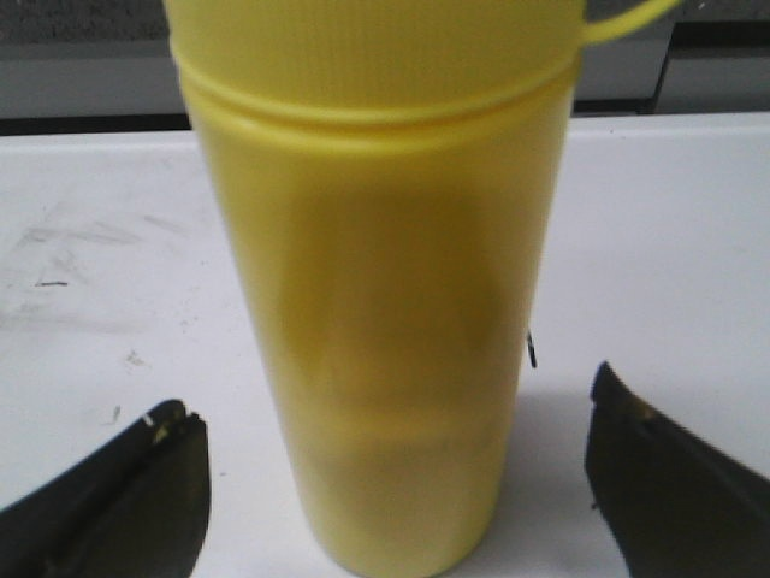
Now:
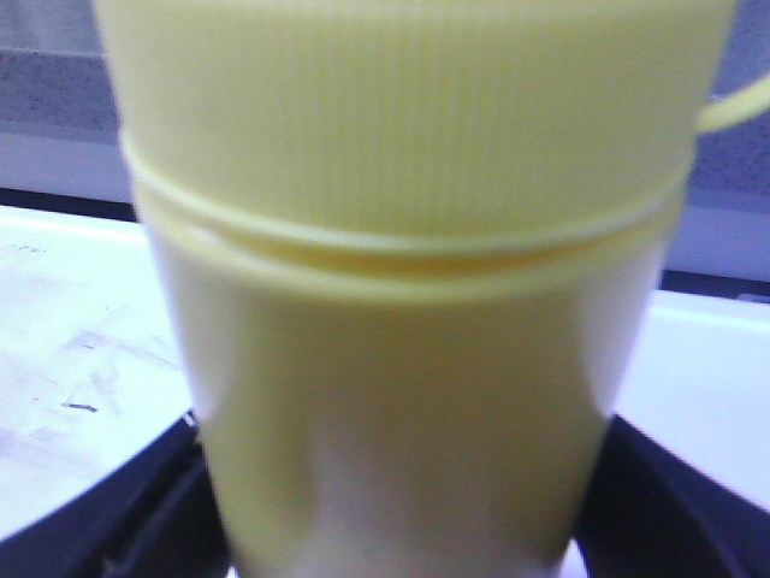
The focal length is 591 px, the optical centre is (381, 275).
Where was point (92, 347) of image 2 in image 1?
[44, 240]
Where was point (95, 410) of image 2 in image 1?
[65, 283]
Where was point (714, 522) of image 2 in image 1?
on the gripper
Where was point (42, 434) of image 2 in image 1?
[26, 308]
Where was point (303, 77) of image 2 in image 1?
out of view
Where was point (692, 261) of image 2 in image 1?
hidden
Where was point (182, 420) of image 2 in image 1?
on the gripper
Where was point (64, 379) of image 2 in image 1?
[28, 267]
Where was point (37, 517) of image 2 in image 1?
[46, 361]
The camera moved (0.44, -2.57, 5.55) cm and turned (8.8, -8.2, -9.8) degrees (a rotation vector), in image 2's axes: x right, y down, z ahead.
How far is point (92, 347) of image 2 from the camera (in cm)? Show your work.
In image 1: (44, 240)
Lens distortion: small
Without the rotation = (44, 240) rotated by (-8.8, 8.2, 9.8) degrees = (152, 284)
Parallax in y = 284 − 347 = -63 px
Pixels from centre = 284 − 275 = 9 px
Depth = (focal length × move down − pixels from centre × move ahead) / parallax = (591 × (-2.57) − 9 × 5.55) / (-63) = (-1518.87 − 49.95) / (-63) = -1568.82 / (-63) = 24.9 cm
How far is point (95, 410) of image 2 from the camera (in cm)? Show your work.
In image 1: (65, 283)
Lens distortion: small
Without the rotation = (65, 283) rotated by (-8.8, 8.2, 9.8) degrees = (160, 327)
Parallax in y = 327 − 410 = -83 px
Pixels from centre = 327 − 275 = 52 px
Depth = (focal length × move down − pixels from centre × move ahead) / parallax = (591 × (-2.57) − 52 × 5.55) / (-83) = (-1518.87 − 288.6) / (-83) = -1807.47 / (-83) = 21.8 cm
